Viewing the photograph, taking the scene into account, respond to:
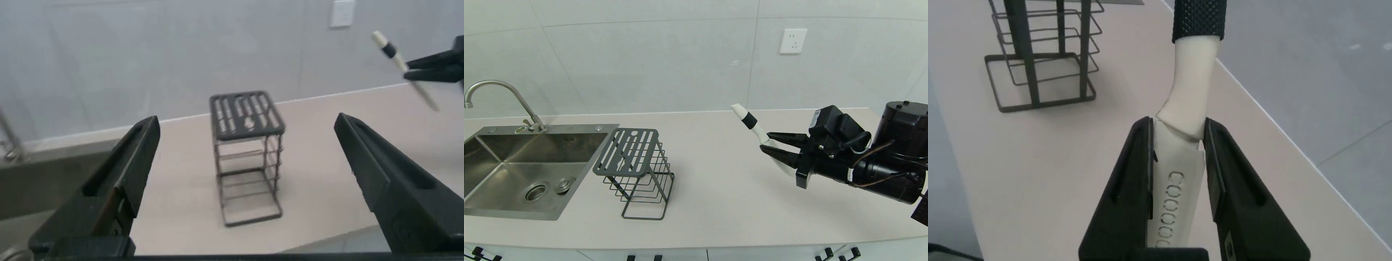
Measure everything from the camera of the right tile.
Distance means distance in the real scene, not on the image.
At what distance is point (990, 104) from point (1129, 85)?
263mm

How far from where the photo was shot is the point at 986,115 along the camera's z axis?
15.26 inches

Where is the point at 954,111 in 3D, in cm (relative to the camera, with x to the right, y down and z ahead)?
(-30.4, -2.8, 37.3)

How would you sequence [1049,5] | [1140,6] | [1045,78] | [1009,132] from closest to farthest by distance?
[1009,132] < [1045,78] < [1049,5] < [1140,6]

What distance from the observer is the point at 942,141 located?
1.123 feet

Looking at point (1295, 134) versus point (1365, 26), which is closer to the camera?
point (1365, 26)

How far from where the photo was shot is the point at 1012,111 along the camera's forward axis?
0.408m

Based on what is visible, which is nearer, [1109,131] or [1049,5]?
[1109,131]

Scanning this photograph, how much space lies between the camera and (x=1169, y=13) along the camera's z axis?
0.789 m

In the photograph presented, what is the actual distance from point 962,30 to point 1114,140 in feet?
1.157

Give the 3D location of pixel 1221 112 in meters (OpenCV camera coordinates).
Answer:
(0.144, -0.042, 0.602)

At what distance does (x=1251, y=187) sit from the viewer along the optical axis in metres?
0.087

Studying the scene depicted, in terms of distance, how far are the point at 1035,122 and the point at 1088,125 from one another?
0.282ft

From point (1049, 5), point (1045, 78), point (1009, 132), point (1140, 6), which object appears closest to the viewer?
point (1009, 132)

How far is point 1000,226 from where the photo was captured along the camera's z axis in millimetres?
310

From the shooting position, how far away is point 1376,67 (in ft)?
1.446

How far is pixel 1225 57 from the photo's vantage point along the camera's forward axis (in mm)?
667

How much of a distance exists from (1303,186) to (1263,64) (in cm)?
28.3

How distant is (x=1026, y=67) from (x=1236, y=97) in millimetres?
474

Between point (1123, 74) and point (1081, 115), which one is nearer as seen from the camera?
point (1081, 115)

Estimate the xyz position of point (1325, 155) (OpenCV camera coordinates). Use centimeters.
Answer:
(35.0, 5.2, 53.9)

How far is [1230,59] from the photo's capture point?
658 mm

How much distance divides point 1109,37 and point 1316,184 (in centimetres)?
58.2
